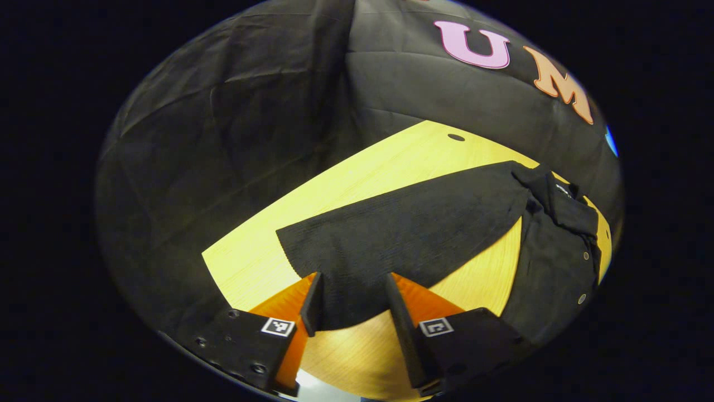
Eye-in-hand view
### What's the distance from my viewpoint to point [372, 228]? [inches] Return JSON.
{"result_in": 7.2}

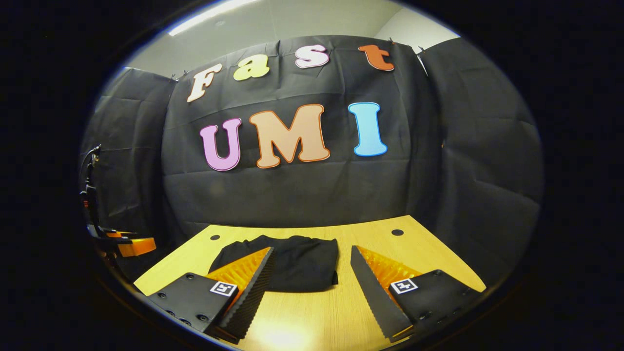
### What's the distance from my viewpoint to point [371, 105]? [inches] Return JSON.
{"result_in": 25.1}

